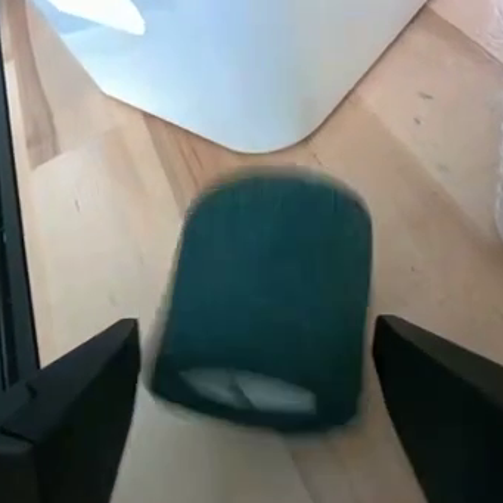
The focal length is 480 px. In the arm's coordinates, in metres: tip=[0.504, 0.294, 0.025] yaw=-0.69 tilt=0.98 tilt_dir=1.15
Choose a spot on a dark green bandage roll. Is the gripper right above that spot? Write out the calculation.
Dark green bandage roll: at (261, 301)
Where the gripper would land: (266, 345)
Error right in the picture ≈ 0.003 m
Error up in the picture ≈ 0.005 m
Picture right, in the arm's axes = (cos(yaw), sin(yaw)) = (cos(-0.69), sin(-0.69)) = (0.771, -0.637)
Picture up, in the arm's axes = (-sin(yaw), cos(yaw)) = (0.637, 0.771)
Move = error right × picture right + error up × picture up = 0.003 × (0.771, -0.637) + 0.005 × (0.637, 0.771) = (0.005, 0.002) m
New position = tip + move = (0.504, 0.294) + (0.005, 0.002) = (0.509, 0.296) m
Length of the move = √(0.005² + 0.002²) = 0.005 m
Lined up (within 0.02 m)? 0.005 < 0.02, so yes
